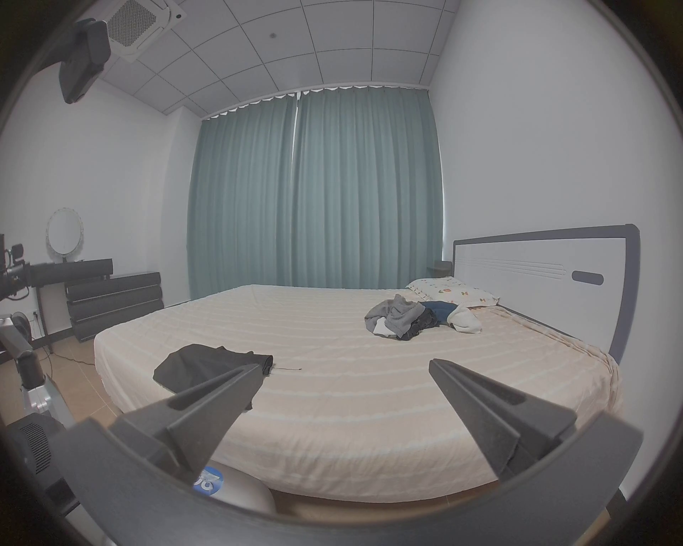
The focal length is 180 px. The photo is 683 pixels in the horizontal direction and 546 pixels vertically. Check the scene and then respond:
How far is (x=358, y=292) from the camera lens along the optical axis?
152.1 cm

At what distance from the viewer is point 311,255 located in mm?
1993

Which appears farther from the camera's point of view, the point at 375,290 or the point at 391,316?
the point at 375,290

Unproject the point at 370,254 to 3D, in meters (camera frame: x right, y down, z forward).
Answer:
(0.311, -0.203, 1.925)

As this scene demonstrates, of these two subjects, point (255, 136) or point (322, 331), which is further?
point (255, 136)

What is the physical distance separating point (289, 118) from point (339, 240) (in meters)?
1.701

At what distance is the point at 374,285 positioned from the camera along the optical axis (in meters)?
1.948

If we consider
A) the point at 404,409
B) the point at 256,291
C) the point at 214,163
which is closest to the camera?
the point at 404,409

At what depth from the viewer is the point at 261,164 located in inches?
76.08

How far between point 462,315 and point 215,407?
2.790 ft

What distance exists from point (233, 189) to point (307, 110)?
135.7 centimetres

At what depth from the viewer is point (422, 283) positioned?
1406 millimetres

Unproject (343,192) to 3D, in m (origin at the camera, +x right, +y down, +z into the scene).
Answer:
(0.023, -0.867, 1.884)

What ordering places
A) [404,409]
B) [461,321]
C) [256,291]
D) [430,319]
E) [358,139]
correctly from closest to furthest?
[404,409]
[461,321]
[430,319]
[256,291]
[358,139]

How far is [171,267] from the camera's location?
1.886 m

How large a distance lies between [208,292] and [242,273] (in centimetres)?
64.2

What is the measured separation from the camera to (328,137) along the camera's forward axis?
6.001 ft

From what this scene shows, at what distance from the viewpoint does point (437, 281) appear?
1406 millimetres

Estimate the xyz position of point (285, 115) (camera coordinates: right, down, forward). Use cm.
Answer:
(-69.7, -199.8, 183.0)

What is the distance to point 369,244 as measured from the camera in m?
1.915

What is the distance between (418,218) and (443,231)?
1.018 feet

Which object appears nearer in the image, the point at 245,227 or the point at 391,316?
the point at 391,316

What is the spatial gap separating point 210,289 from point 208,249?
0.528 m
